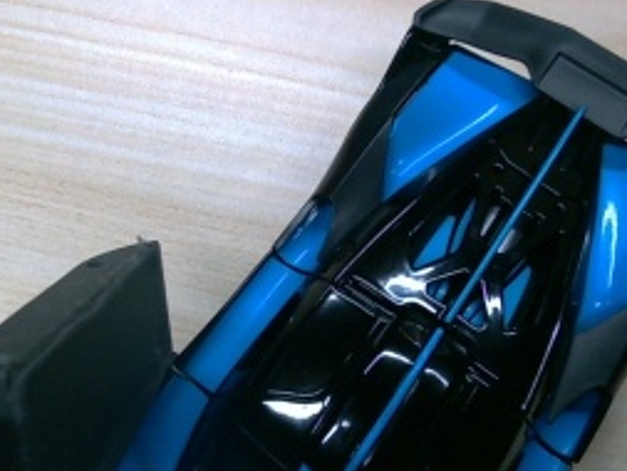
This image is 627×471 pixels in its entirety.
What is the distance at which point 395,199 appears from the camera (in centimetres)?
8.1

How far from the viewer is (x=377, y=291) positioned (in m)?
0.080

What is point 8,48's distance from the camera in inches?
5.59

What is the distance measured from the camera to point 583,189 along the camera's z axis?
78 mm

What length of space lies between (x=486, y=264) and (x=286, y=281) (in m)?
0.030

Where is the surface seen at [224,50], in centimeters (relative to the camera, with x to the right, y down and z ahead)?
(-2.2, -4.7, 13.8)

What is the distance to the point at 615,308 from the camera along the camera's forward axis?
0.074m

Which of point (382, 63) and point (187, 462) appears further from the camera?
point (382, 63)

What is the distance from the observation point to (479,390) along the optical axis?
0.249ft

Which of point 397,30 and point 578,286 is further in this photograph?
point 397,30

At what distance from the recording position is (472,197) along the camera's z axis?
0.264ft

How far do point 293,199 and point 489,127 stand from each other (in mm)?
56

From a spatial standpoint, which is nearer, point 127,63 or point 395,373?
point 395,373

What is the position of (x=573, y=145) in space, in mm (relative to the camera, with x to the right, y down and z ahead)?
(40, -14, 78)

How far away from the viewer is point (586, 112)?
77 millimetres

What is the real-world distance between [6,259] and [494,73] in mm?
110

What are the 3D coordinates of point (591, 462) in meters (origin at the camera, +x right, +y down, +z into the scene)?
(0.057, 0.047, 0.105)

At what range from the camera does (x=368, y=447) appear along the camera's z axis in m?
0.076

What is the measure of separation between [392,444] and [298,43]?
0.101 metres

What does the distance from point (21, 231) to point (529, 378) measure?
0.112 metres
